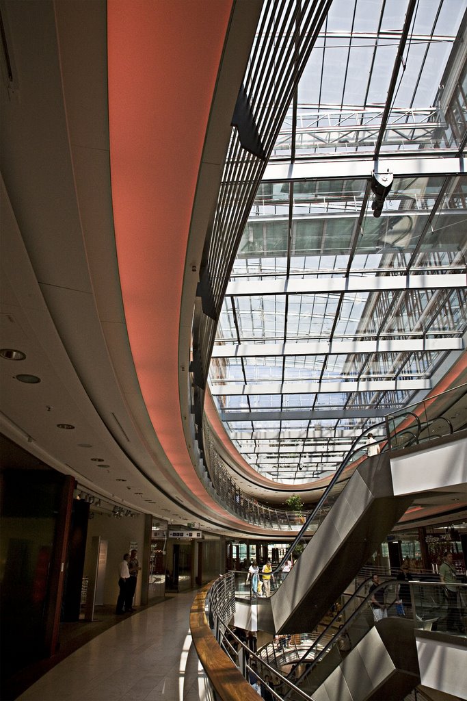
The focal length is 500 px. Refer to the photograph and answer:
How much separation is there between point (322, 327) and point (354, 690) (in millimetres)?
8607

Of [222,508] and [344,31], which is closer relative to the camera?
[344,31]

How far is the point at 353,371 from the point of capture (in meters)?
17.4

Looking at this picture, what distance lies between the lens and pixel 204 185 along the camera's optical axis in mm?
2682

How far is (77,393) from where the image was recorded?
459 centimetres

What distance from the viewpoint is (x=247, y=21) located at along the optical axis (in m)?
1.86

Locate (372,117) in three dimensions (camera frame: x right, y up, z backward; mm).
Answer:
(2285, 3832, -8156)

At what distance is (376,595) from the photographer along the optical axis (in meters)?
9.44

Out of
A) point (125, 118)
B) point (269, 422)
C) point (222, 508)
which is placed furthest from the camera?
point (269, 422)

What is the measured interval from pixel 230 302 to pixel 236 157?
9503 millimetres

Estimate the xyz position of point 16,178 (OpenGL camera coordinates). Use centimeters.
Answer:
(-96, 76, -219)

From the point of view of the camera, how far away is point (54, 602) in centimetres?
810

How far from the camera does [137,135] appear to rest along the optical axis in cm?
242

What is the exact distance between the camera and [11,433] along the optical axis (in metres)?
5.89

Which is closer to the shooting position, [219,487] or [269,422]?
[219,487]

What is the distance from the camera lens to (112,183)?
9.00 ft

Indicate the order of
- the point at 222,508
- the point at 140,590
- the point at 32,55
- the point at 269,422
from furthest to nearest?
the point at 269,422, the point at 222,508, the point at 140,590, the point at 32,55

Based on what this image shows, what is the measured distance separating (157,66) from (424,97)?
24.6 feet

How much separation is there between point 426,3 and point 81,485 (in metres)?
10.4

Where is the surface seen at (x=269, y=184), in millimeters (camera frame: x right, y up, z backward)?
(641, 2990, -8938)

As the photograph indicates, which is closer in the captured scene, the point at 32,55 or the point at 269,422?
the point at 32,55

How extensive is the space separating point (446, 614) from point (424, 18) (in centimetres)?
915

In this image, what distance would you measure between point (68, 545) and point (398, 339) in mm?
10167
